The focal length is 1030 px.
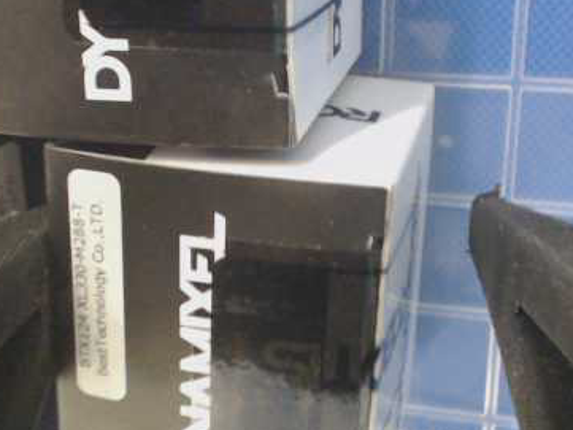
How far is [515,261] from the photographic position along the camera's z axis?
0.139 meters

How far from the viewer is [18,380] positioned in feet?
0.425

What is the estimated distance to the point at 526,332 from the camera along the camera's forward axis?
0.451 feet

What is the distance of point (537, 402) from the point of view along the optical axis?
0.132 metres

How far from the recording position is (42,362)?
0.135m

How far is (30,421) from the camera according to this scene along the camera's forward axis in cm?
13.1

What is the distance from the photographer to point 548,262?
4.90 inches

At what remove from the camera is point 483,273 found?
0.515 feet
